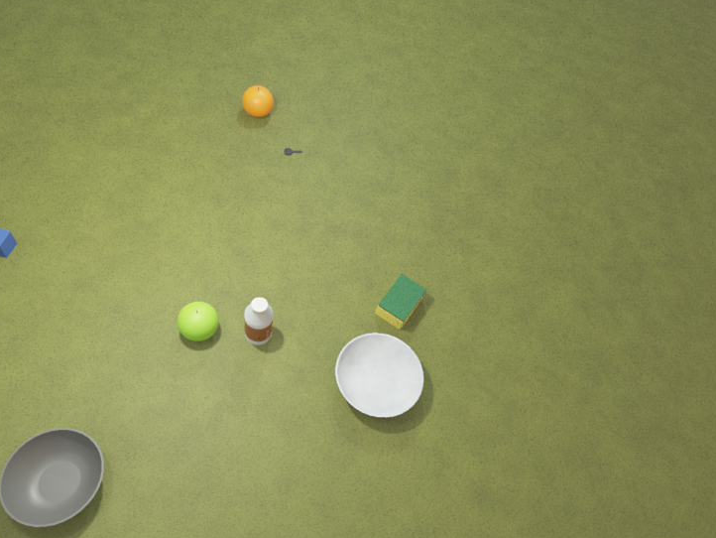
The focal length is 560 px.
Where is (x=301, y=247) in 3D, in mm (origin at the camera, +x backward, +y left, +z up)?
(-1270, 127, 48)

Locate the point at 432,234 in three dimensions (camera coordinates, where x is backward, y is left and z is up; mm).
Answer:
(-1357, -182, 83)

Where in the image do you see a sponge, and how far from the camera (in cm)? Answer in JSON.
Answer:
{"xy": [400, 301], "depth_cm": 118.8}

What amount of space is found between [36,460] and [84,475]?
3.27 inches

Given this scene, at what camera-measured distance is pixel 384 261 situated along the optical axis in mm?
1288

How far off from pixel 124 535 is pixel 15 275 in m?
0.562

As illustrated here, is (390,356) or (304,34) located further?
(304,34)

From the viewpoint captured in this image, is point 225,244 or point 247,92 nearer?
point 225,244

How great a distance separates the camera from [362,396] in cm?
109.3

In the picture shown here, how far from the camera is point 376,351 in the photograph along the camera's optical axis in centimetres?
114.4

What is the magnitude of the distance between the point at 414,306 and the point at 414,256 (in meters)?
0.164

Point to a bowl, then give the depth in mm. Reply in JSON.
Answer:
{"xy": [51, 477], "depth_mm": 922}

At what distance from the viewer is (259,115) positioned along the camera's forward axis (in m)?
1.446

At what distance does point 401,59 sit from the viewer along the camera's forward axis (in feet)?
5.643

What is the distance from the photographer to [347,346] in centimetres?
110.9

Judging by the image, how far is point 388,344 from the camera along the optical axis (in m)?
1.143

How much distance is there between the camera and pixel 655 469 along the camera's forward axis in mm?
1120

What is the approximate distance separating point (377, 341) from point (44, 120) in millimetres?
967

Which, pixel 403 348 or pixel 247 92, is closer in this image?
pixel 403 348
